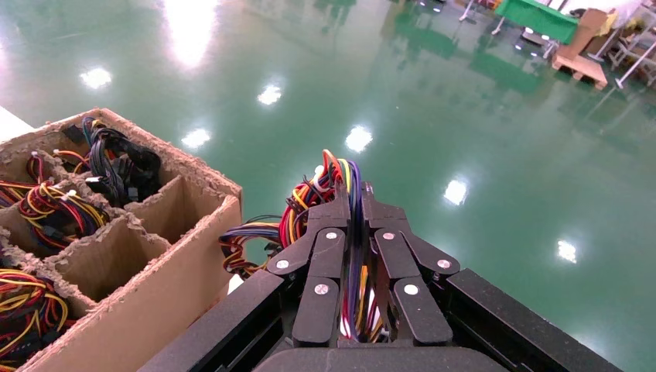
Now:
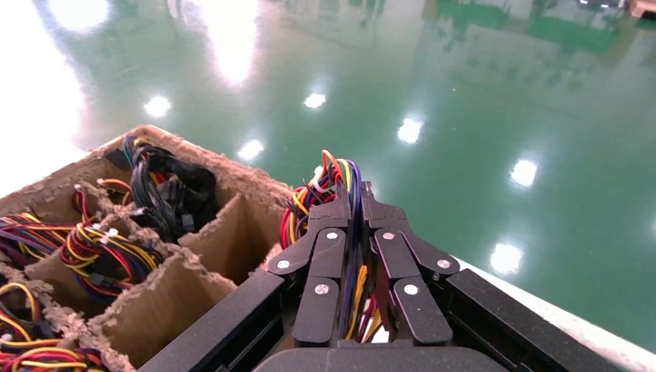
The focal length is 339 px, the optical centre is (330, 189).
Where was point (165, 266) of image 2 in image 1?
[112, 225]
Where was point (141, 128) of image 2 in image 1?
[97, 110]
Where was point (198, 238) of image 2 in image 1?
[141, 206]
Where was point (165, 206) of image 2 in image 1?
[117, 178]
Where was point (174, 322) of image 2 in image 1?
[112, 273]
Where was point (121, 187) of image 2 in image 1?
[73, 158]
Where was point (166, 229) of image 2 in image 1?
[116, 196]
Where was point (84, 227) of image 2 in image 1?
[47, 186]
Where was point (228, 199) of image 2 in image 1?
[170, 179]
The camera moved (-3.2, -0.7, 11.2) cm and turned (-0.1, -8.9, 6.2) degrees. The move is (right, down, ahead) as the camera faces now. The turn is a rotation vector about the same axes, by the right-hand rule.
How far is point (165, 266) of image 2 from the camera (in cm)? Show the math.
Same point in image 1: (112, 225)
Lens distortion: small
Corrected for the turn = (112, 225) rotated by (0.1, 8.9, -6.2) degrees = (185, 240)
Shift in y = 240 - 266 = -26 px
Pixels from centre = 240 - 189 = 51 px
Depth = (focal length * move down - pixels from centre * move ahead) / shift = (339 * (-0.7) - 51 * 11.2) / (-26) = (-237.3 - 571.2) / (-26) = -808.5 / (-26) = 31.1 cm
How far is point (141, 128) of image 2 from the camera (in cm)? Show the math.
Same point in image 1: (97, 110)
Lens distortion: small
Corrected for the turn = (97, 110) rotated by (0.1, 8.9, -6.2) degrees = (161, 137)
Shift in x = 161 - 141 = 20 px
Pixels from centre = 161 - 330 = -169 px
Depth = (focal length * move right - pixels from centre * move ahead) / shift = (339 * (-3.2) - (-169) * 11.2) / 20 = (-1084.8 - (-1892.8)) / 20 = 808 / 20 = 40.4 cm
